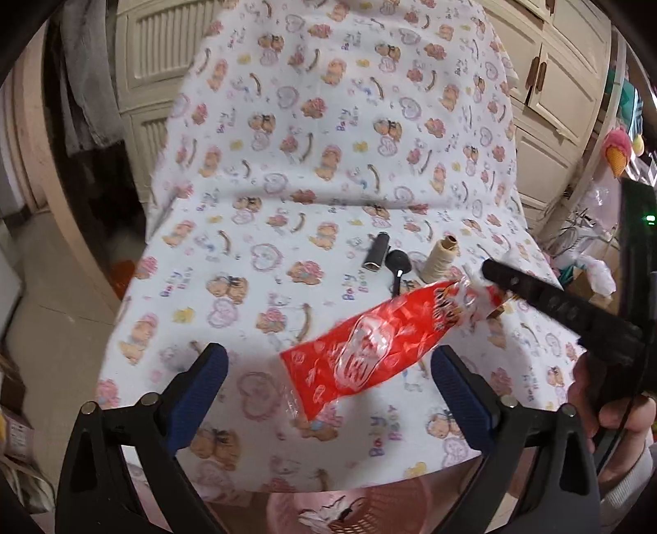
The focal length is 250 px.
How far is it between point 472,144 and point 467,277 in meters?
0.23

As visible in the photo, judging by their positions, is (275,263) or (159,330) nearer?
(159,330)

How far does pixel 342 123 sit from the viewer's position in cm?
27.3

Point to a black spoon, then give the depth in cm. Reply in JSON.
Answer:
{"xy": [397, 267], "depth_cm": 24.5}

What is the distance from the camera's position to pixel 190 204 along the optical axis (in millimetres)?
276

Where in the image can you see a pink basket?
(349,509)

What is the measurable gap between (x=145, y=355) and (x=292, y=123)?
0.996 ft

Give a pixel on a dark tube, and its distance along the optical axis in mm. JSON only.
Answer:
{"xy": [378, 257], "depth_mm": 247}

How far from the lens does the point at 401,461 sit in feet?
0.43

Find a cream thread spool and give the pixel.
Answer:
[439,259]

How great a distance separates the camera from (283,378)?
6.47 inches

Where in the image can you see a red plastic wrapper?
(370, 341)

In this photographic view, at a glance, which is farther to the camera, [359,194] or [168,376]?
[359,194]

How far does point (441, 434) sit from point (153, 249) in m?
0.32

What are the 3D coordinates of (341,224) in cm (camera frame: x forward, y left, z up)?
(29.0, -1.6, 5.9)

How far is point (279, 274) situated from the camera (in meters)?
0.23

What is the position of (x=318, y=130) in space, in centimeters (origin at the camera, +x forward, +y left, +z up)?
(27.9, 1.1, 17.9)

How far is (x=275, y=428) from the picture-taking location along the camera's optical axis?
13.9 centimetres

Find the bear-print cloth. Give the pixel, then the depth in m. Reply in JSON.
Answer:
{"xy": [288, 164], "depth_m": 0.298}

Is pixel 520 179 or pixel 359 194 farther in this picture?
pixel 520 179

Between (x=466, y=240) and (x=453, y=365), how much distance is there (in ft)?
0.92

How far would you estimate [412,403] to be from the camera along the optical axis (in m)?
0.16

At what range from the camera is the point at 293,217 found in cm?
28.7
